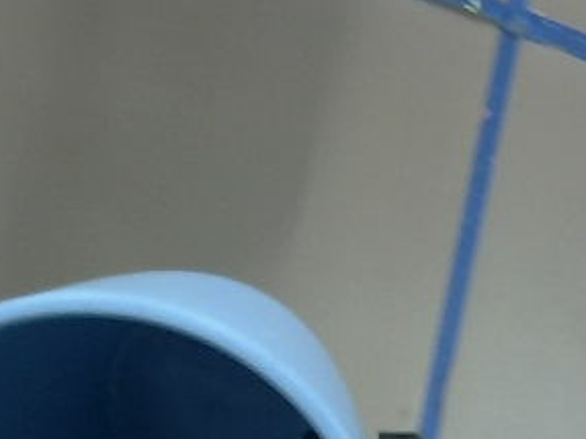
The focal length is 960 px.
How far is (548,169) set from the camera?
0.366 meters

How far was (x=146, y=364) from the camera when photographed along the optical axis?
0.230m

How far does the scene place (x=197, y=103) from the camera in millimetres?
299

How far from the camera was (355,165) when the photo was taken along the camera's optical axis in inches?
12.87

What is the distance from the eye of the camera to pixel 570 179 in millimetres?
371

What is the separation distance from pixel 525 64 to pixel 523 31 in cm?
1.2

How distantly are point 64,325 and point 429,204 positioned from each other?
0.571 ft

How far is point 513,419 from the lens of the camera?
0.370 m

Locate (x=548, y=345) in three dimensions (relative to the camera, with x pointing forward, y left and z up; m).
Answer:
(0.375, -0.100, -0.050)

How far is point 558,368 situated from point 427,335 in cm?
6.7

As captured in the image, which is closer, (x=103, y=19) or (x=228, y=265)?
(x=103, y=19)

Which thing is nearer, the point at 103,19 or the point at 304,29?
the point at 103,19

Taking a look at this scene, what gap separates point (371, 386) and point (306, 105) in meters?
0.101

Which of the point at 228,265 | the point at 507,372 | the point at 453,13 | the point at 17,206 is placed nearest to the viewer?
the point at 17,206

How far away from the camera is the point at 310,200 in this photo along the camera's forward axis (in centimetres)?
32.0

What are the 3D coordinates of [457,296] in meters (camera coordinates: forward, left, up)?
(0.351, -0.061, -0.028)

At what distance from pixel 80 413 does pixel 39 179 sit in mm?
90

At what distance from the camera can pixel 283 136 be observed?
0.313 meters

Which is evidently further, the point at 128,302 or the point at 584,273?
the point at 584,273

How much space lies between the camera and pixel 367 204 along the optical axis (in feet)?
1.084

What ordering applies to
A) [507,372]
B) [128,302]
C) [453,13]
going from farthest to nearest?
[507,372] > [453,13] > [128,302]

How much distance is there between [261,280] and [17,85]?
0.321 feet

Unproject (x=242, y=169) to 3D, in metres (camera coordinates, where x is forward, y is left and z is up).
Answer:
(0.308, 0.016, 0.016)
